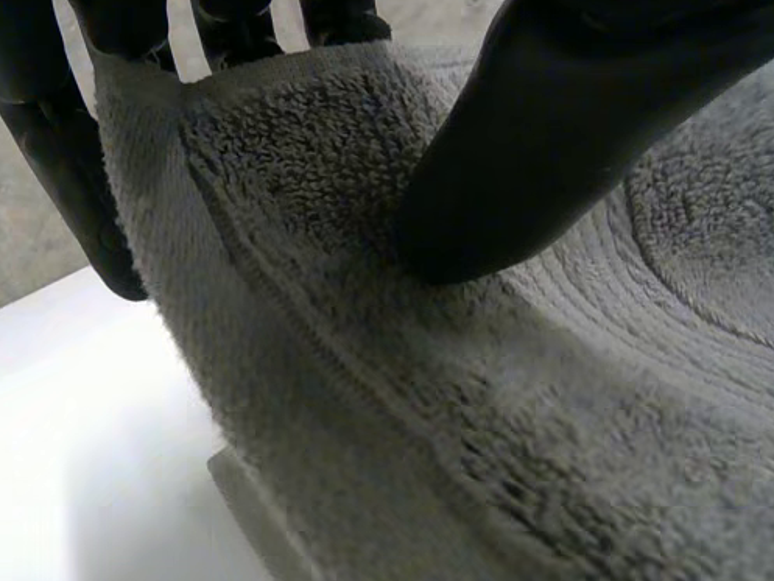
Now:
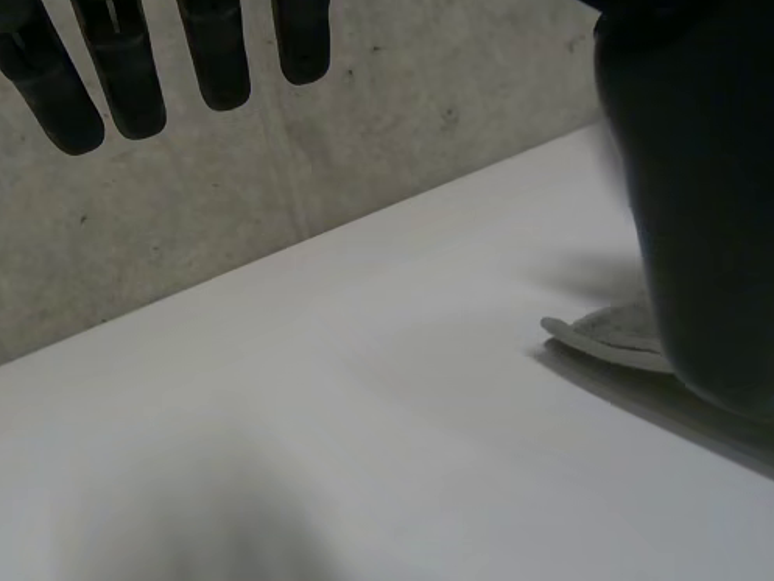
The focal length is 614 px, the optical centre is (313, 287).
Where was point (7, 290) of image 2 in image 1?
[6, 219]
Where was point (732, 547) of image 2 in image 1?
out of view
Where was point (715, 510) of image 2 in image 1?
out of view
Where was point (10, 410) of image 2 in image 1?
[27, 343]
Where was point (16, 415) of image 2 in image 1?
[36, 346]
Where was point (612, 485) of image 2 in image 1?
out of view
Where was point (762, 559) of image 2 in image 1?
out of view
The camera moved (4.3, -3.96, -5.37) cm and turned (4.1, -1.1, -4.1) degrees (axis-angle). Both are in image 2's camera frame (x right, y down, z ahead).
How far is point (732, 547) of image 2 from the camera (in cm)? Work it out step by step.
Match in image 1: out of view, so can't triangulate
Depth by eye ≈ 18.5 cm
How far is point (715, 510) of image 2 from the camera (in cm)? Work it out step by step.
Match in image 1: out of view, so can't triangulate
Depth by eye ≈ 19.9 cm
